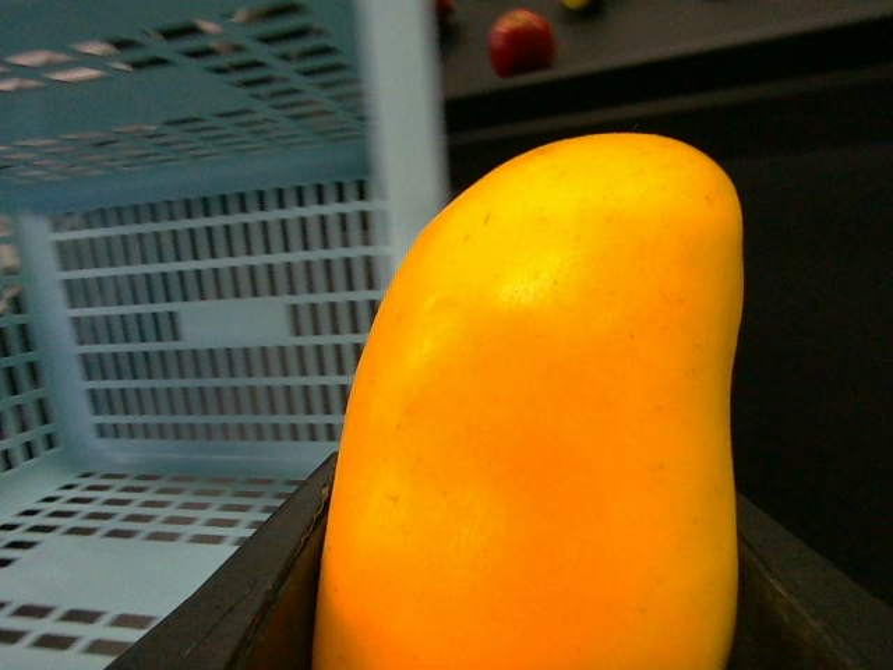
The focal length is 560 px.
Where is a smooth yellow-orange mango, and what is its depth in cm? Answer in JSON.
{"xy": [544, 418], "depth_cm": 6.5}
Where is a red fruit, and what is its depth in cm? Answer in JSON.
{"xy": [519, 41], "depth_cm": 74.9}
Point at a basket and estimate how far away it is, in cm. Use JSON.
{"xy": [209, 279], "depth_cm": 36.7}
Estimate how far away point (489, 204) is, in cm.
7.4
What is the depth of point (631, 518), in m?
0.063
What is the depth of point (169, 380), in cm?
38.8
